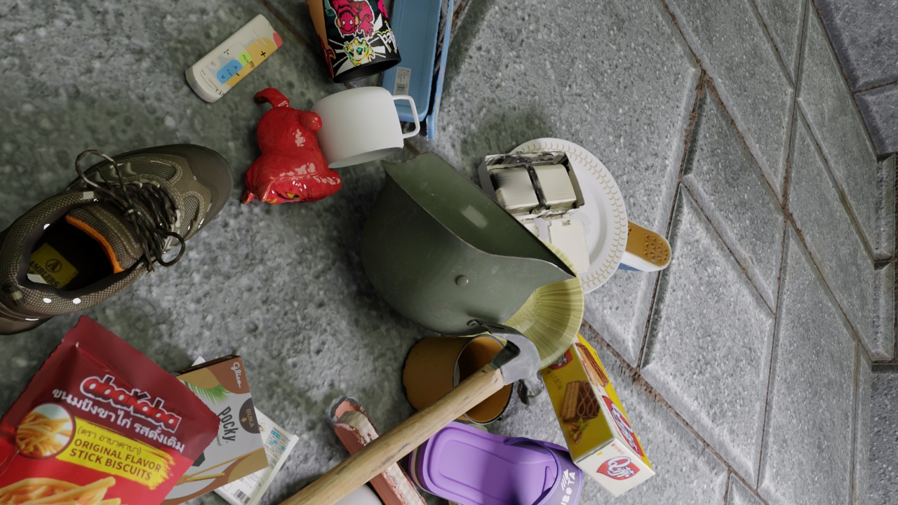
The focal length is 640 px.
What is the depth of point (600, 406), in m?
0.84
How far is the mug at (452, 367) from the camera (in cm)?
76.9
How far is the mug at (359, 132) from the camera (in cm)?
70.5
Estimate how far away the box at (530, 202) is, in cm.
91.1
